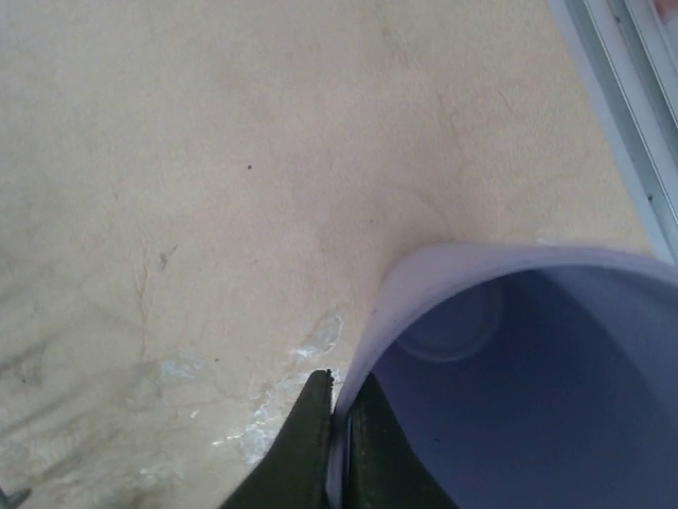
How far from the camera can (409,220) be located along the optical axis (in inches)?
7.90

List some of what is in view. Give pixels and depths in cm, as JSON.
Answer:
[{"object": "lavender cup", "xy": [530, 383], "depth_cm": 15.0}]

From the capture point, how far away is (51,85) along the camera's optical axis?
0.669ft

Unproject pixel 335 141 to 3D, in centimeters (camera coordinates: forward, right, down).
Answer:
(19.9, -0.1, -5.3)

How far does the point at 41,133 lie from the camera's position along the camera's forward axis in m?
0.206

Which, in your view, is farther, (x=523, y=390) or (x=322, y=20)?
(x=322, y=20)

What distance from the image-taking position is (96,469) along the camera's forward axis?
0.220 meters

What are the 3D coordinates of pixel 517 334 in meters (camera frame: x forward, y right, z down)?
(0.170, 0.074, 0.034)

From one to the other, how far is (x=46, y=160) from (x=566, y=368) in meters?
0.247

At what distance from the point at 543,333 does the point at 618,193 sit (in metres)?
0.091

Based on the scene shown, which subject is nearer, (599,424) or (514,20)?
(599,424)

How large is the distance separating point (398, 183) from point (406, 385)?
9.2 centimetres

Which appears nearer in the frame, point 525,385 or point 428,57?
point 525,385

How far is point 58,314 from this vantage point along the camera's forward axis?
0.214 meters

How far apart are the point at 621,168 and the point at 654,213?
3.1 cm

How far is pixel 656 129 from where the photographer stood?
0.207m

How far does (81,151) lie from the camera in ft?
0.676

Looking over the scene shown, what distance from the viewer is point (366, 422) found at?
0.070 metres
